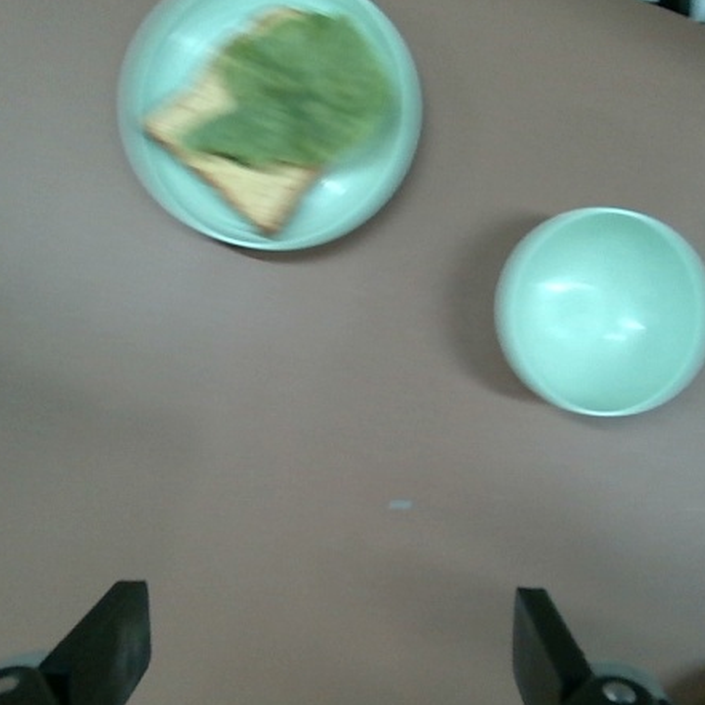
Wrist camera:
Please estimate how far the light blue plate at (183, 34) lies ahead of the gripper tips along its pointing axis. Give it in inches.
11.9 in.
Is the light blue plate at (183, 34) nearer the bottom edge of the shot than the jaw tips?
No.
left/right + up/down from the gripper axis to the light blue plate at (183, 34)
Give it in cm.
Left: 12.5 cm, then up: 28.9 cm.
